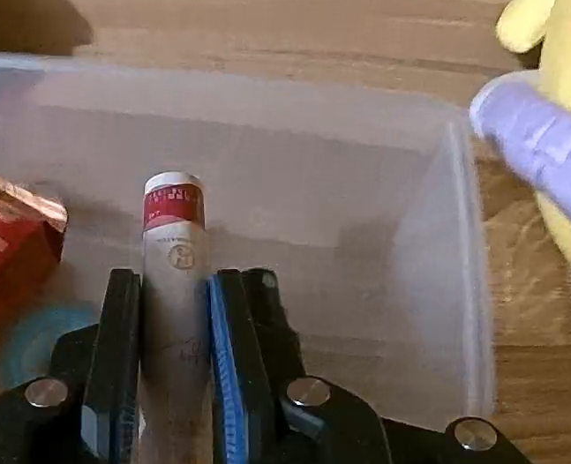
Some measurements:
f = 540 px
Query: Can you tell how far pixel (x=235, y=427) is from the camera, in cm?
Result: 8.0 cm.
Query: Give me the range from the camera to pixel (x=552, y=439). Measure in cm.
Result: 16.5 cm.
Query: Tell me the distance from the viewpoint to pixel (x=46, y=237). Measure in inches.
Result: 6.8 in.
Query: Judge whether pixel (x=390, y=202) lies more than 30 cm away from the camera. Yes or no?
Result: No.
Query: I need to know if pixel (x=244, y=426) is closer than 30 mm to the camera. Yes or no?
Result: No.
